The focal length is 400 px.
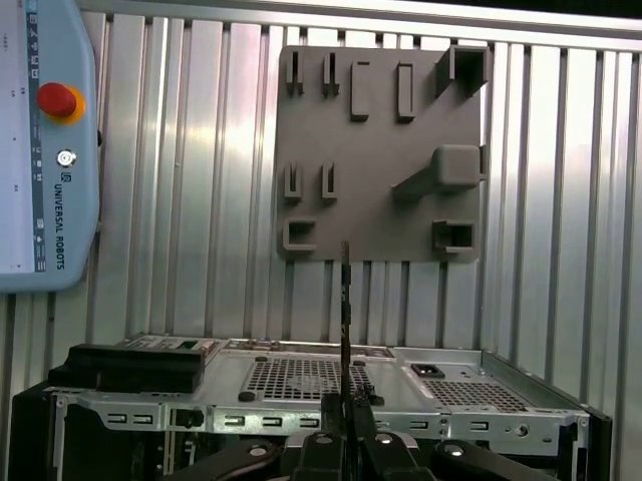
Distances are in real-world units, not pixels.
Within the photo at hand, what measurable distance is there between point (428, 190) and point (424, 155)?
0.095m

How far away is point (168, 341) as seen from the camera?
373mm

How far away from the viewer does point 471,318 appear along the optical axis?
0.412m

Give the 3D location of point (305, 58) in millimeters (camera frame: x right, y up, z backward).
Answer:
(-14, 190, -401)

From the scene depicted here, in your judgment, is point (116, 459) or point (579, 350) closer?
point (116, 459)

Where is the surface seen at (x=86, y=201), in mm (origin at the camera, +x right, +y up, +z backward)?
(-215, 41, -364)

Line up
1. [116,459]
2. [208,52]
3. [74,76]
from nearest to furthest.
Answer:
[116,459]
[74,76]
[208,52]

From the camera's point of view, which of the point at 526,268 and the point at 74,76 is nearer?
the point at 74,76

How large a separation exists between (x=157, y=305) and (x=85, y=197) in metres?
0.122

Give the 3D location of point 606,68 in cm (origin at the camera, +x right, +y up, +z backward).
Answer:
(30.7, 19.0, -42.0)

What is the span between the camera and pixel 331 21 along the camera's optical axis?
40.9cm

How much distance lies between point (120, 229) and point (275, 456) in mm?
355

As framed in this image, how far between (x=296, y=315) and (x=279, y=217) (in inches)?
3.93

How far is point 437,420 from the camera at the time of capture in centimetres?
23.9

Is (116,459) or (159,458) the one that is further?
(159,458)

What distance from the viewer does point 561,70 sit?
420 mm

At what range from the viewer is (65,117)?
0.364 meters

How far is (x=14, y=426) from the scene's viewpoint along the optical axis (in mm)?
227

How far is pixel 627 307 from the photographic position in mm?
416

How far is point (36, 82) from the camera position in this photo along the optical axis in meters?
0.365

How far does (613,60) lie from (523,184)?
168 millimetres

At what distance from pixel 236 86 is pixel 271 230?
152mm

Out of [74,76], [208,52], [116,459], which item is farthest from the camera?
[208,52]
